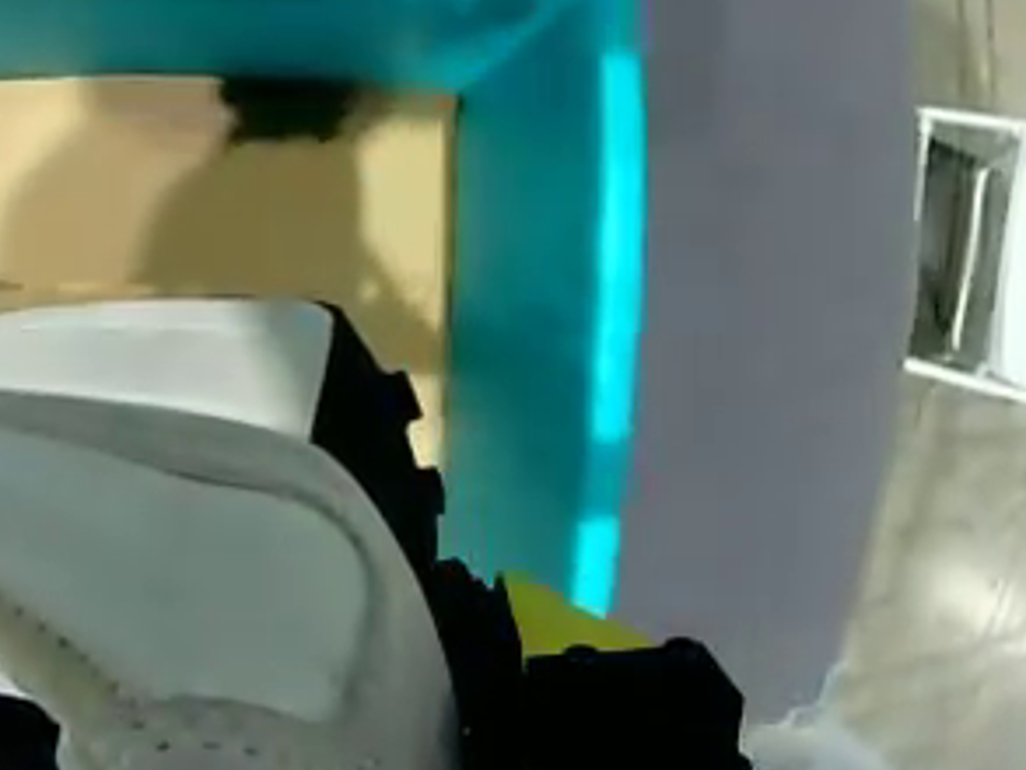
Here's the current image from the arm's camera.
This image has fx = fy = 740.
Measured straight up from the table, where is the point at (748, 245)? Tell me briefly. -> Its height is 0.0 centimetres.
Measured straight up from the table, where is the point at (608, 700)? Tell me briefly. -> It's 20.6 centimetres up.
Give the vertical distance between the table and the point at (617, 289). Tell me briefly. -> Its height is 13.8 centimetres.
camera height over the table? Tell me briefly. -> It's 26.7 centimetres up.
